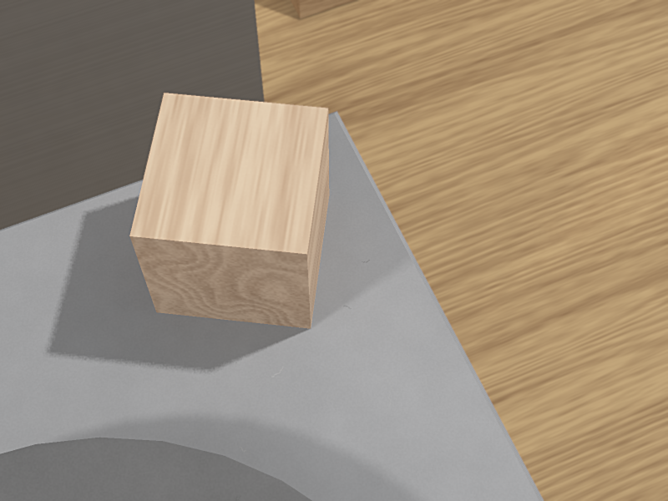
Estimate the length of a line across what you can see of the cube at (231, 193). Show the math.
Physical size ≈ 7.7 cm
Opposite edges: (218, 318), (241, 100)
Apparent size = √((241 − 218)² + (318 − 100)²) = 219 px
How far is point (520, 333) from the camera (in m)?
1.252
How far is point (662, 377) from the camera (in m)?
1.225
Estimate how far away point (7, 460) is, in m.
0.323
